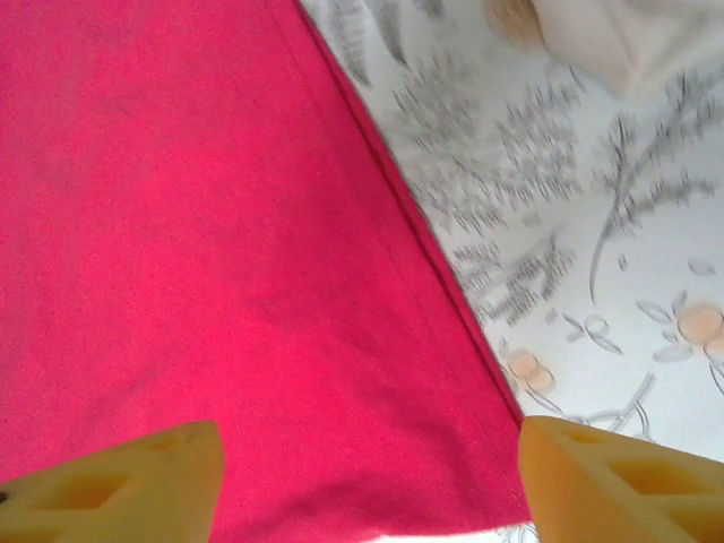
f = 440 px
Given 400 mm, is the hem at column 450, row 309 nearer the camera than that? yes
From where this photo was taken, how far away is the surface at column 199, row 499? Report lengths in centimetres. 8.2
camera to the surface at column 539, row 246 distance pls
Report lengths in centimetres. 16.2
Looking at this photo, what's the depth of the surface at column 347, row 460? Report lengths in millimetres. 195
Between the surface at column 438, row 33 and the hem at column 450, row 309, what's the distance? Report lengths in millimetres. 112
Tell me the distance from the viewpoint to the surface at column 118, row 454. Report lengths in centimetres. 7.5
